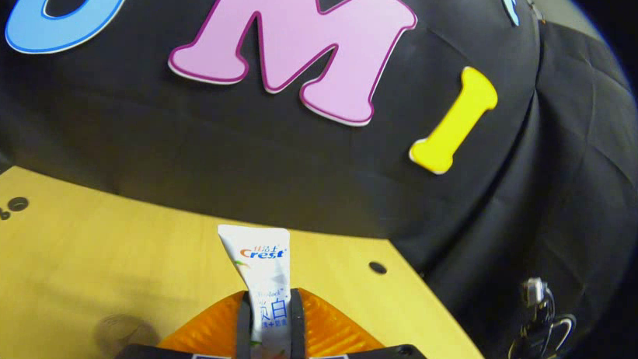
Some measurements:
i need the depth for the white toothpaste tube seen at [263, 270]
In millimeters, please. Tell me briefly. 125 millimetres from the camera.
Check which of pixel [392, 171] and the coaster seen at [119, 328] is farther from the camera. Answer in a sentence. Pixel [392, 171] lies farther out.
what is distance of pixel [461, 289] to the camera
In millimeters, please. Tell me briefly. Approximately 763 millimetres.
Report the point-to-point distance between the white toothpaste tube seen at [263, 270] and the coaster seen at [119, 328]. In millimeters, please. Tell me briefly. About 272 millimetres, straight-line.
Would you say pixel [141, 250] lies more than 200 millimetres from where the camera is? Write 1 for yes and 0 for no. 1
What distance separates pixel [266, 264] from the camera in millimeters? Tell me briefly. 128 millimetres or so.
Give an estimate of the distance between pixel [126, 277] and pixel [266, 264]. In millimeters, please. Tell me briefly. About 306 millimetres apart.
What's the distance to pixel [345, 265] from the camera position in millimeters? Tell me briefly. Somewhere near 536 millimetres.
